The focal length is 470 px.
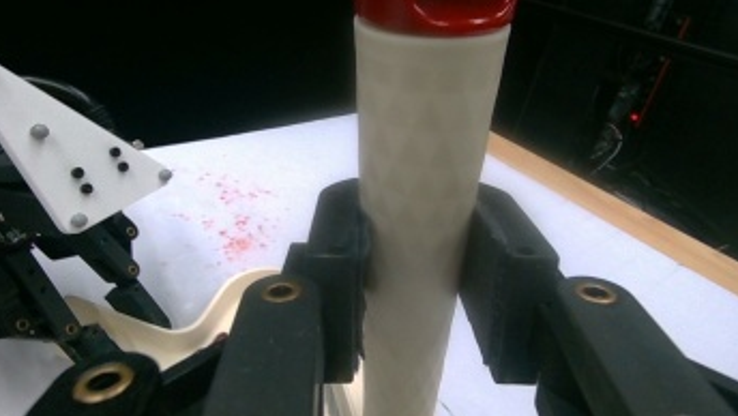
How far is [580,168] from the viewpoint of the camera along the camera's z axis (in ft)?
6.100

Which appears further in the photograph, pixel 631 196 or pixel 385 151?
pixel 631 196

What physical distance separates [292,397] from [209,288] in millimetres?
298

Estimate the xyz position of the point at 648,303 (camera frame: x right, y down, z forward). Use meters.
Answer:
(0.224, 0.076, 0.369)

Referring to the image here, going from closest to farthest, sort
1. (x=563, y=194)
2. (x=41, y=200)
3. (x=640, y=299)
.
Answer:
(x=41, y=200) < (x=640, y=299) < (x=563, y=194)

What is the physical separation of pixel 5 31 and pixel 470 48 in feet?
3.080

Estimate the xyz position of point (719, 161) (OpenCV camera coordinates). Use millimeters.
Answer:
(1217, -160, 1596)

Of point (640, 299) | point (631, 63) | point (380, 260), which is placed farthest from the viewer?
point (631, 63)

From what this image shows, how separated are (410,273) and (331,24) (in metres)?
1.204

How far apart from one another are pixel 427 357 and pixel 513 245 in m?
0.045

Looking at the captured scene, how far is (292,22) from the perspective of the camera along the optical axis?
1.111 m

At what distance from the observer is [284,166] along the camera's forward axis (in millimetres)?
483

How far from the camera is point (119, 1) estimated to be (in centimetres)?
83.7

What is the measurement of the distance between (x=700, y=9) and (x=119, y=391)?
2.118 meters

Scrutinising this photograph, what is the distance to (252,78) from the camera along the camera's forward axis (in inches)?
43.10

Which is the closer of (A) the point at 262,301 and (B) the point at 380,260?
(A) the point at 262,301

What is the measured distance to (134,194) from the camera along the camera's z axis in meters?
0.210

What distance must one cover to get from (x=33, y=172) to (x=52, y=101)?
0.097 feet

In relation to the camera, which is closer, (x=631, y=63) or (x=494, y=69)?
(x=494, y=69)

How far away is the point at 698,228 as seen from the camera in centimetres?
168.9

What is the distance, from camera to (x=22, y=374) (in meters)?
0.259

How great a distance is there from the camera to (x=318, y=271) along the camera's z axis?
0.075 m

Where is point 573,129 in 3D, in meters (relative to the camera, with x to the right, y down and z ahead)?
(0.688, -0.263, 1.556)
